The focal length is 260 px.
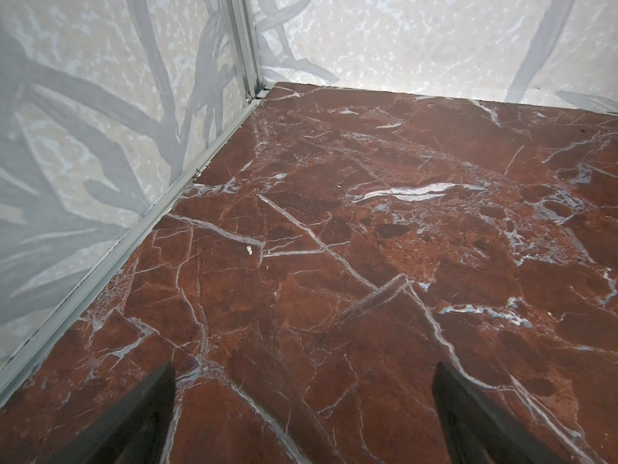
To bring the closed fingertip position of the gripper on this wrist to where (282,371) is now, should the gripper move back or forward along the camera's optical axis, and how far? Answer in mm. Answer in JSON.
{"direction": "forward", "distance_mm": 67}

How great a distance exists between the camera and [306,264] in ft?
0.68

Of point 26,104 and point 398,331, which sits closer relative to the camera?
point 398,331

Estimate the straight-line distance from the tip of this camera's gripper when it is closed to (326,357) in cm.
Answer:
7.6

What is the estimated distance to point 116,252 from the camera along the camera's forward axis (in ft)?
0.93

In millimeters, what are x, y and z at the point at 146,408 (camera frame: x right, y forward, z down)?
(-49, 77, 50)

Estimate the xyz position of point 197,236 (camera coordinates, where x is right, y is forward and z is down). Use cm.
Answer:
(-10.0, 23.0, 0.4)

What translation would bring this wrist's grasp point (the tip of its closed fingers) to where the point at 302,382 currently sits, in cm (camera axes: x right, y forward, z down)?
(-0.1, 6.3, 3.4)

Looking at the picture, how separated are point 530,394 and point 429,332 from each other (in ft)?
0.19

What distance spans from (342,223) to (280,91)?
0.843 ft

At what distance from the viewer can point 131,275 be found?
8.22 inches

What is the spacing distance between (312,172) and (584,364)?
23.7 centimetres

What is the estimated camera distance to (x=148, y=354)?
17.1 cm

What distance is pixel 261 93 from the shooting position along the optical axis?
42.6 cm

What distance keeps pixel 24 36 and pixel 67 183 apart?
0.350 feet

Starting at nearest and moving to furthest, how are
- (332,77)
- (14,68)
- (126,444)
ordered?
(126,444) → (14,68) → (332,77)

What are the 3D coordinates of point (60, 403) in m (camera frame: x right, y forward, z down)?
(-0.153, 0.156, 0.098)

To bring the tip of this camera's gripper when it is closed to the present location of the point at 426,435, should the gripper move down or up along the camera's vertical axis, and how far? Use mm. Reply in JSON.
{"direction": "down", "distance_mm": 50}

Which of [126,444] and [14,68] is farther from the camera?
[14,68]

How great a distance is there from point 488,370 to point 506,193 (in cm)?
15.7

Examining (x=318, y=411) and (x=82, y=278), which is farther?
(x=82, y=278)

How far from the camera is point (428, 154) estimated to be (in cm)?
28.1

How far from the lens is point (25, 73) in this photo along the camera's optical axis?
19.7 centimetres

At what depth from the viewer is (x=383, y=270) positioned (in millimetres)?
200

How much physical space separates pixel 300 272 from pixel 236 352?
0.227 feet

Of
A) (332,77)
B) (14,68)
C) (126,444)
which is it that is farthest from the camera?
(332,77)

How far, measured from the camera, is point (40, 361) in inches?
6.75
